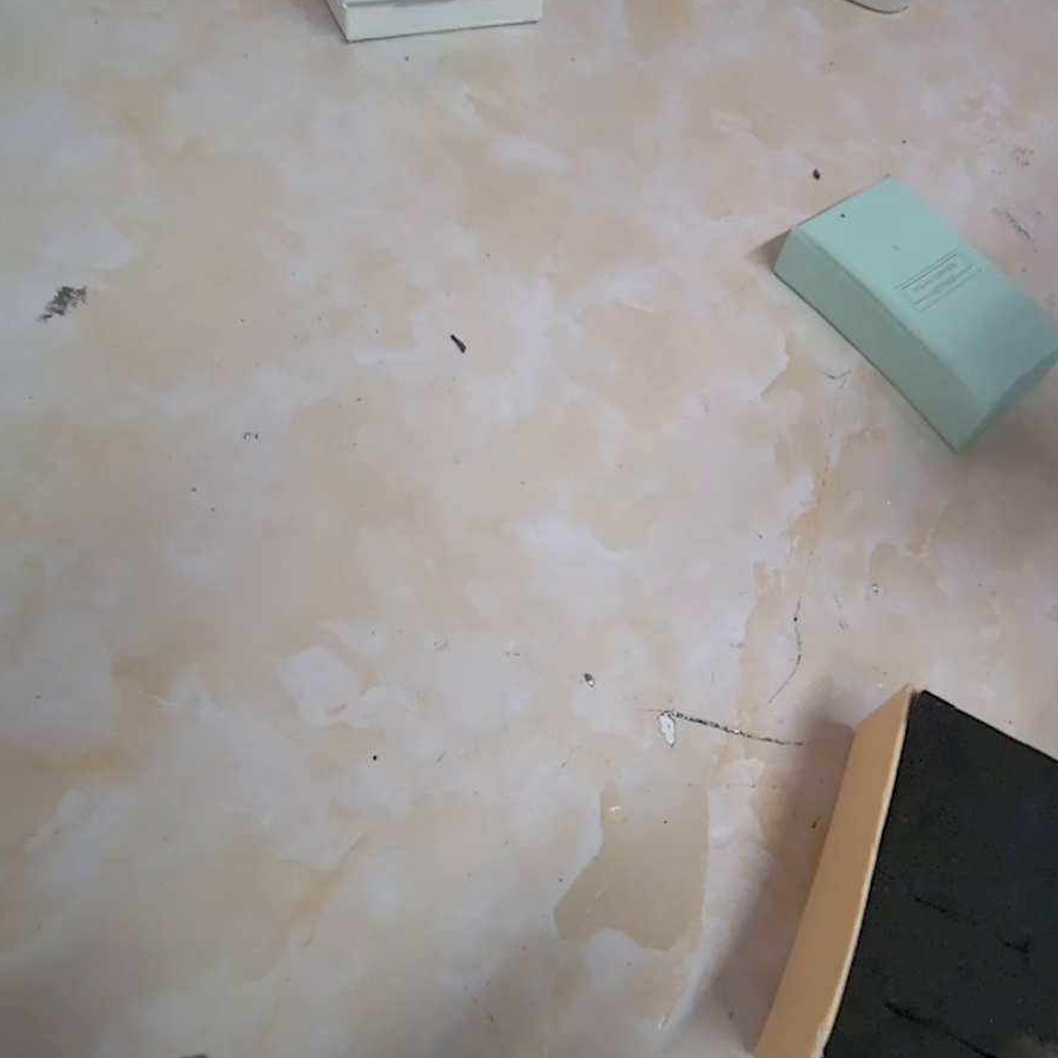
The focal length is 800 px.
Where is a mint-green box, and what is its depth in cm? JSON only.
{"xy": [877, 261], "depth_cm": 24.4}
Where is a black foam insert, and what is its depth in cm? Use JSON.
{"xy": [957, 982], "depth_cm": 15.1}
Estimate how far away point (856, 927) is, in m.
0.15
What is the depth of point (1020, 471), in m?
0.25
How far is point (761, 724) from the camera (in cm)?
19.3
